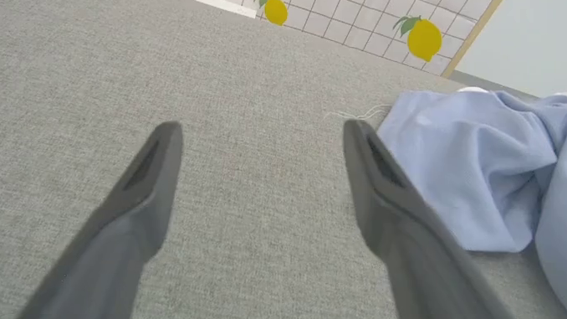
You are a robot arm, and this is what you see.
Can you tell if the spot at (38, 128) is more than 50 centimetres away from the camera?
No.

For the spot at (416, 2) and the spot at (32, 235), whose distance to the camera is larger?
The spot at (416, 2).

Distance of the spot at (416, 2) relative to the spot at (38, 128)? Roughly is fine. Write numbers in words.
Eighty-three centimetres.

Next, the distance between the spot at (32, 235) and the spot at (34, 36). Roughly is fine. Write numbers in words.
Fifteen centimetres.

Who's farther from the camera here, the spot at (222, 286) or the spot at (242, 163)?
The spot at (242, 163).

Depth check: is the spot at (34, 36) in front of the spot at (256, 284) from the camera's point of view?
No.

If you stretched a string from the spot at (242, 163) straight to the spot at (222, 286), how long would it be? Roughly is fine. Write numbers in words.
Seven centimetres.

